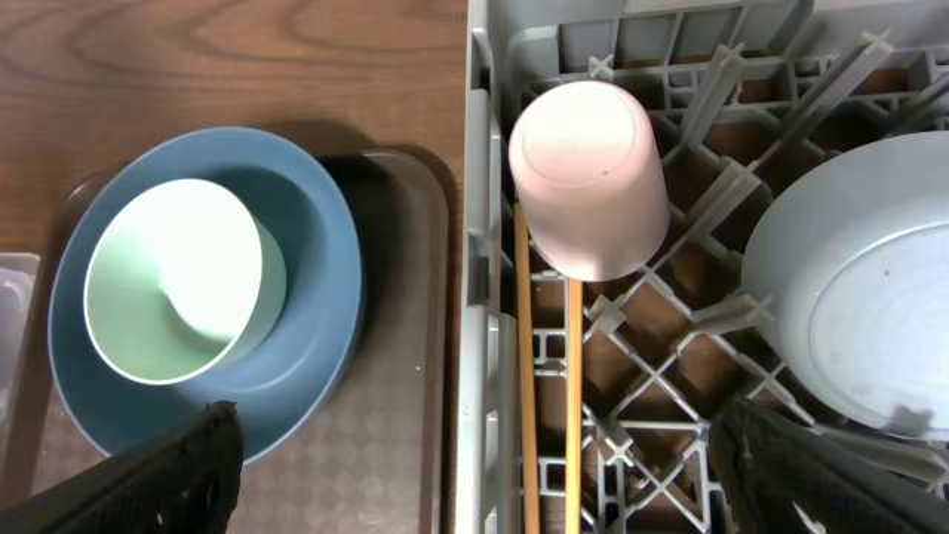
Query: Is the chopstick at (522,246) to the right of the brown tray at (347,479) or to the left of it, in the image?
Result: right
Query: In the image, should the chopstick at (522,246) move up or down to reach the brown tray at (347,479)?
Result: down
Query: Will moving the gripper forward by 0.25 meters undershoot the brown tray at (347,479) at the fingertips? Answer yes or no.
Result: no
